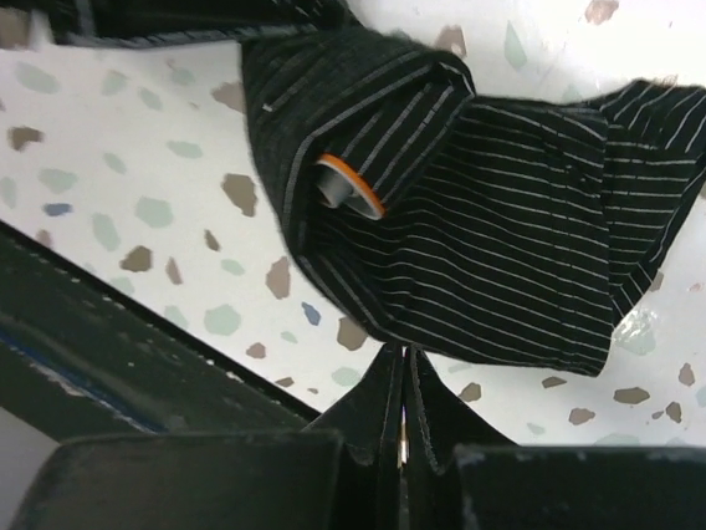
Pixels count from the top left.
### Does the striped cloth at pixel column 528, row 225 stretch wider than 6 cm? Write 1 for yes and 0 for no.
1

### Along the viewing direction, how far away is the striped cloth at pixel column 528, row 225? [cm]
roughly 17.1 cm

